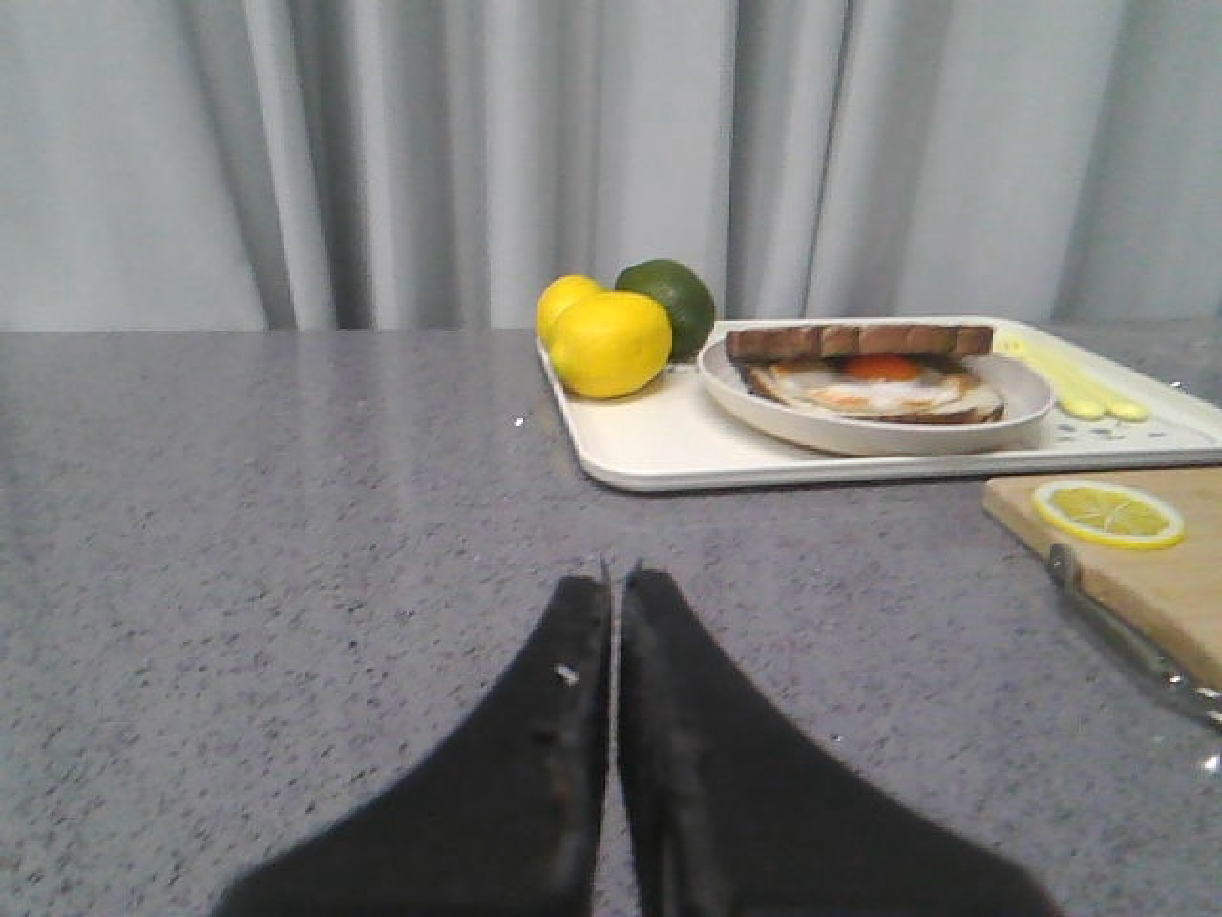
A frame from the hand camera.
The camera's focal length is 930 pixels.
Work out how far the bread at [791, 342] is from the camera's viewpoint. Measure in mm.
510 millimetres, roughly.
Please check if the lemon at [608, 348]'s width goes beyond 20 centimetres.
no
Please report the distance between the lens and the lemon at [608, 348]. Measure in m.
0.539 metres from the camera.
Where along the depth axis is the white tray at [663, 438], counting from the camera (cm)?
Roughly 51.3 centimetres.
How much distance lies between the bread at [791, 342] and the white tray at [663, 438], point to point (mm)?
It comes to 87 millimetres.
